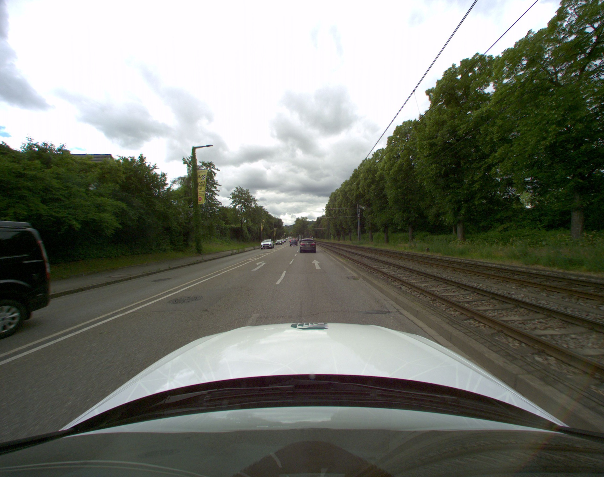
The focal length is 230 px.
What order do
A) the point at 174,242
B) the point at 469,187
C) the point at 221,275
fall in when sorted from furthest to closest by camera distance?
1. the point at 174,242
2. the point at 469,187
3. the point at 221,275

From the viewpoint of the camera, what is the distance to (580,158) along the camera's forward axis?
975cm

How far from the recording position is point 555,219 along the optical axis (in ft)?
44.2

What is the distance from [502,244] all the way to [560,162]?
474 cm

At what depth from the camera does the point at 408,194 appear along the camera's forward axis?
2625cm

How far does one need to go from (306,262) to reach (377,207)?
924 inches

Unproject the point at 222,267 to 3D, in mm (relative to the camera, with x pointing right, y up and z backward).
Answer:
(-4937, -1764, -13326)

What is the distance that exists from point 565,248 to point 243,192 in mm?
47535

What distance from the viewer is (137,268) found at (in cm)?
1317

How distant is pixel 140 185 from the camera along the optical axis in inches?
641

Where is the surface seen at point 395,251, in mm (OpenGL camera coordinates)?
(9180, -1409, -23163)

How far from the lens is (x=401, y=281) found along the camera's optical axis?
794 cm

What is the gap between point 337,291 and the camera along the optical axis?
255 inches

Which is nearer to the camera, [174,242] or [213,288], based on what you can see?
[213,288]

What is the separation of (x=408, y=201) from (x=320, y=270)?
20.9m

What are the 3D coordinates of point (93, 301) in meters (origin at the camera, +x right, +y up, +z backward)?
(-6.02, -1.79, -6.40)

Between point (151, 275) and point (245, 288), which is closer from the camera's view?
point (245, 288)

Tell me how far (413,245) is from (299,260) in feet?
41.5

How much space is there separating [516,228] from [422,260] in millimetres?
8174

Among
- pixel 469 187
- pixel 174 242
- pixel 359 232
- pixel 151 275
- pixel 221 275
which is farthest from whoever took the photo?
pixel 359 232

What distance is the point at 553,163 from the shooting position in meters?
11.4

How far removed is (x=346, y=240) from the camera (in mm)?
60109

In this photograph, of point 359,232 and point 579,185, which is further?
point 359,232
